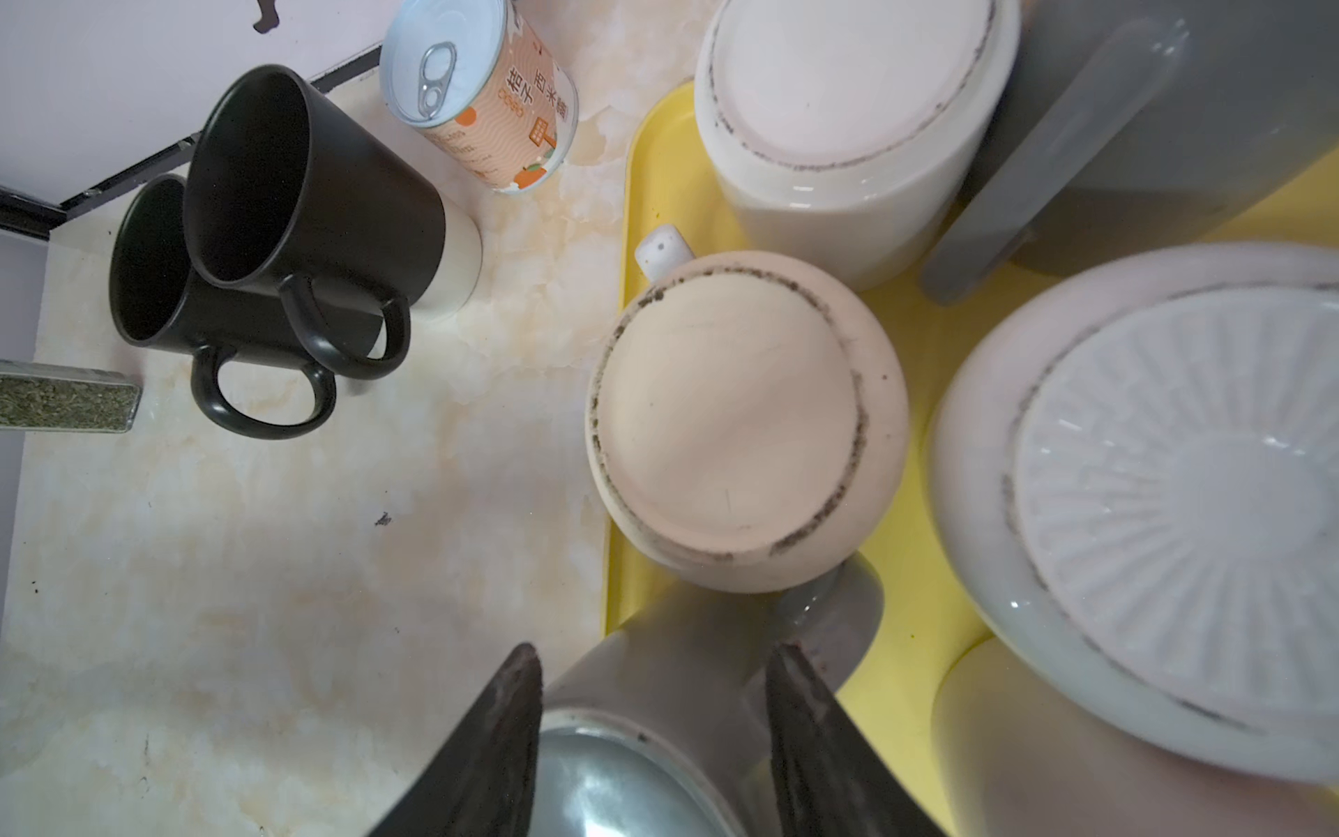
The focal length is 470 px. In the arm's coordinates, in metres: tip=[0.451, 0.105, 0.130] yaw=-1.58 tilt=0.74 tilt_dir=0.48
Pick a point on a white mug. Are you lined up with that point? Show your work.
White mug: pixel (848, 95)
Where the gripper would land if lowered vertically: (752, 570)
Offset right in the image ≈ 0.047 m
Offset up in the image ≈ 0.125 m
Image right, in the arm's axes = (cos(yaw), sin(yaw)) = (cos(-1.58), sin(-1.58)) = (-0.009, -1.000)
Image up, in the arm's axes = (-sin(yaw), cos(yaw)) = (1.000, -0.009)
Move = offset right · image right + offset up · image up = 0.047 · (-0.009, -1.000) + 0.125 · (1.000, -0.009) = (0.125, -0.048) m
Goal = tip + move = (0.451, 0.105) + (0.125, -0.048) = (0.576, 0.057) m
Distance to move = √(0.125² + (-0.048)²) = 0.134 m
Lined up (within 0.02 m)? 0.134 ≥ 0.02, so no
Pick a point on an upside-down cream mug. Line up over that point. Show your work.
Upside-down cream mug: pixel (731, 413)
Where the gripper would land if lowered vertically: (752, 570)
Offset right in the image ≈ 0.016 m (measured parallel to the ground, though from here the point appears left of the landing spot)
Offset up in the image ≈ 0.048 m
Image right, in the arm's axes = (cos(yaw), sin(yaw)) = (cos(-1.58), sin(-1.58)) = (-0.009, -1.000)
Image up, in the arm's axes = (-sin(yaw), cos(yaw)) = (1.000, -0.009)
Move = offset right · image right + offset up · image up = 0.016 · (-0.009, -1.000) + 0.048 · (1.000, -0.009) = (0.048, -0.016) m
Goal = tip + move = (0.451, 0.105) + (0.048, -0.016) = (0.499, 0.089) m
Distance to move = √(0.048² + (-0.016)²) = 0.051 m
Already lined up (within 0.02 m)? 0.051 ≥ 0.02, so no
